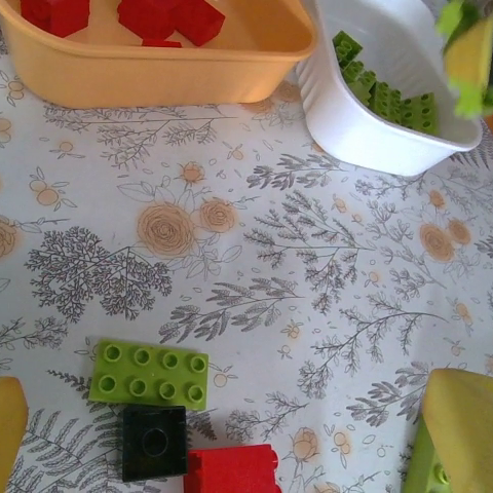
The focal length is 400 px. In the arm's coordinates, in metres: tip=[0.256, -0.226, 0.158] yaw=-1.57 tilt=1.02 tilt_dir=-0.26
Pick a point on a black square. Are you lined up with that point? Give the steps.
Black square: at (154, 442)
Going straight down, the gripper lands at: (128, 435)
Gap right in the picture ≈ 0.013 m
Gap up in the picture ≈ -0.003 m
Picture right, in the arm's axes = (cos(yaw), sin(yaw)) = (cos(-1.57), sin(-1.57)) = (0.001, -1.000)
Picture up, in the arm's axes = (-sin(yaw), cos(yaw)) = (1.000, 0.001)
Move = gap right × picture right + gap up × picture up = 0.013 × (0.001, -1.000) + (-0.003) × (1.000, 0.001) = (-0.003, -0.013) m
New position = tip + move = (0.256, -0.226) + (-0.003, -0.013) = (0.253, -0.239) m
Length of the move = √((-0.003)² + (-0.013)²) = 0.013 m
Lined up (within 0.02 m)? 0.013 < 0.02, so yes
